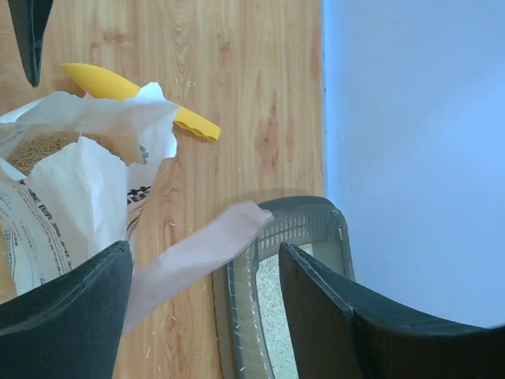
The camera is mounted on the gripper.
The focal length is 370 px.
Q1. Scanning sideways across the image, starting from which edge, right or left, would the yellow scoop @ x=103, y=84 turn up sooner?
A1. left

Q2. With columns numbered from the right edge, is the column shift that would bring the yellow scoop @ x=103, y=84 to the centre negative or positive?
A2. negative

